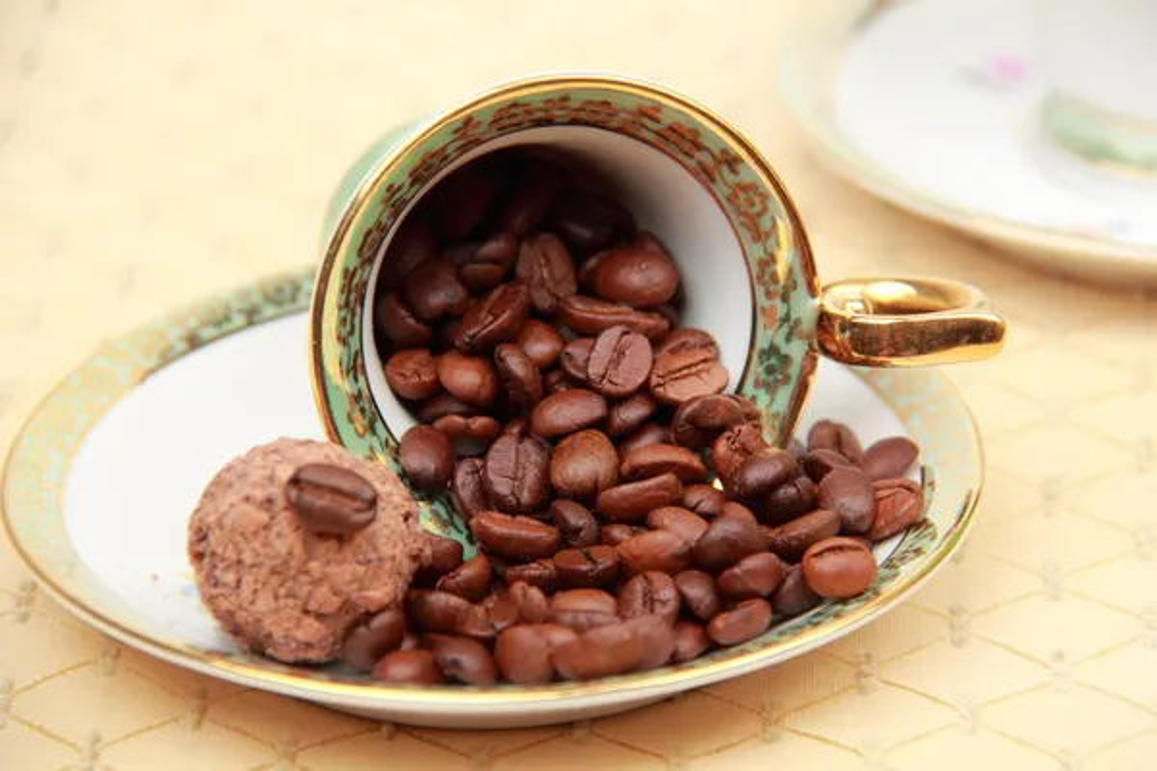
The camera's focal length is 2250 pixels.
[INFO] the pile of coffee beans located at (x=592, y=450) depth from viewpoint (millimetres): 253
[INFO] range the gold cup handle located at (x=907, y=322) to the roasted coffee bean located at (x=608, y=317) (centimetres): 3
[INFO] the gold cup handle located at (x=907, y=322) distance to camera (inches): 10
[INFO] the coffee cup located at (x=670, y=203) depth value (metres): 0.27
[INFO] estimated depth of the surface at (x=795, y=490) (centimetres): 25
